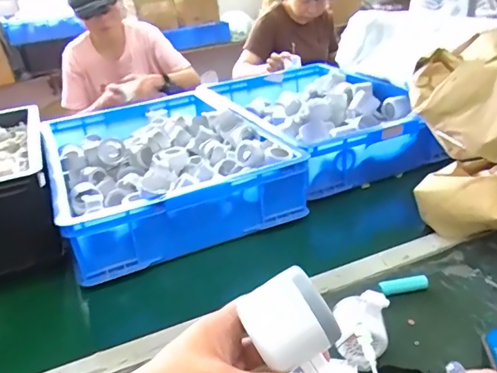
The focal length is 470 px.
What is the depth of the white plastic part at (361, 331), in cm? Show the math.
Edges: (368, 289), (368, 371)
True size ≈ 9.5 cm
Size in the image = 371 - 289 = 82 px
Depth = focal length × true size / size in the image = 470 × 9.5 / 82 = 54.5 cm
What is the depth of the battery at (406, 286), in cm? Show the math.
Edges: (380, 289), (428, 281)
True size ≈ 6.8 cm
Size in the image = √((428 - 380)² + (289 - 281)²) = 49 px
Depth = focal length × true size / size in the image = 470 × 6.8 / 49 = 65.2 cm
